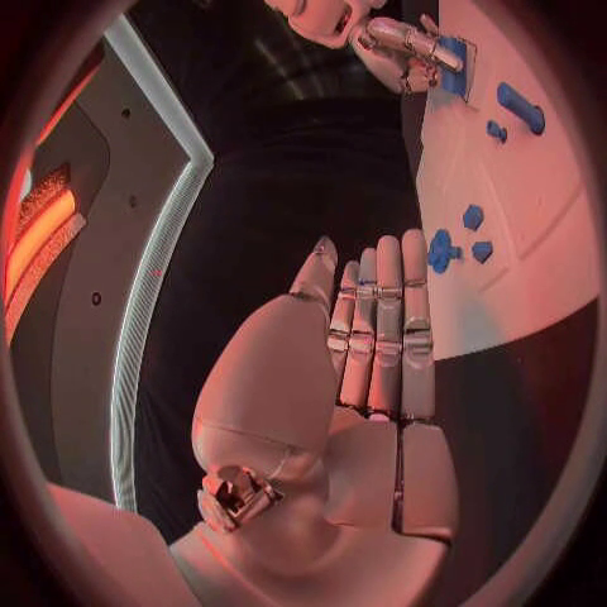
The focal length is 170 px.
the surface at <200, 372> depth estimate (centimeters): 70.7
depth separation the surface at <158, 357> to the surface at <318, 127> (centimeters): 16.8
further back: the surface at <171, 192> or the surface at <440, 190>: surface at <171, 192>
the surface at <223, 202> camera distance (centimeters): 102.5
